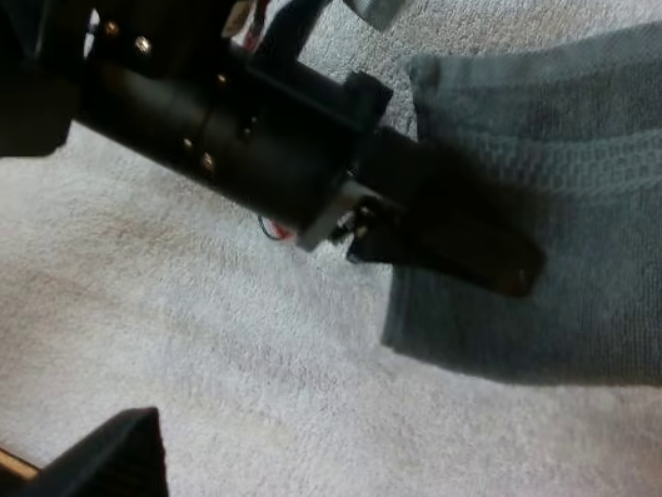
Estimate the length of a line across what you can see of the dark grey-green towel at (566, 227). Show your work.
True size: about 16.4 cm
Edge pixels: (566, 45), (566, 382)
Size in pixels = 382 - 45 = 337 px
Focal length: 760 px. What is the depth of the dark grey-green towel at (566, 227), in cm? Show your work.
Distance = focal length * true size / size in pixels = 760 * 16.4 / 337 = 37.0 cm
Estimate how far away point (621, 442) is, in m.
0.324
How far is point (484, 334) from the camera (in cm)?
35.8
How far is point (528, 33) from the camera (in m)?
0.394
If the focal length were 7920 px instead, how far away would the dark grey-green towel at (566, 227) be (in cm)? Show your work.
Distance = focal length * true size / size in pixels = 7920 * 16.4 / 337 = 385.4 cm
